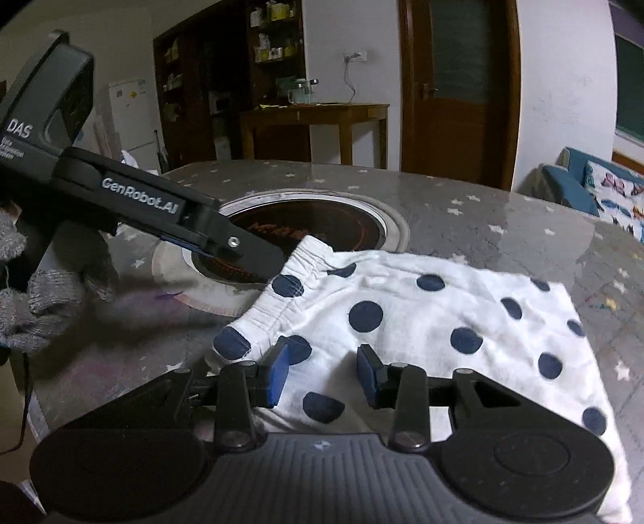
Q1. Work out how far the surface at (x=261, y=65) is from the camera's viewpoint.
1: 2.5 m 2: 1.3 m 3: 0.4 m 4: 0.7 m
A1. 1

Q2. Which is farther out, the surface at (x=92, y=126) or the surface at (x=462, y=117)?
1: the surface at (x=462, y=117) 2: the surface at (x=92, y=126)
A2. 2

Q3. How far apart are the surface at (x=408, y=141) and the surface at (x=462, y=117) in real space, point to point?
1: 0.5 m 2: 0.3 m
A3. 1

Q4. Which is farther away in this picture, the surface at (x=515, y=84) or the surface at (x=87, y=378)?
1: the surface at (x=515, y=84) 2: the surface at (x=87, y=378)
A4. 1

